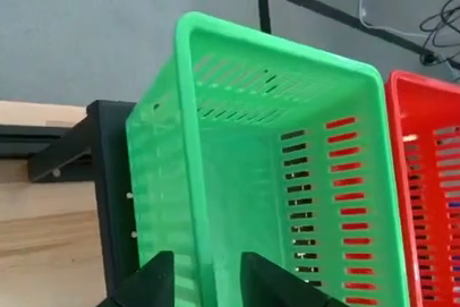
The red basket at [439, 128], as compared with the green basket at [262, 179], is found further to the right in the image.
The red basket at [439, 128] is the target; the vertical direction the green basket at [262, 179] needs to travel in the image is up.
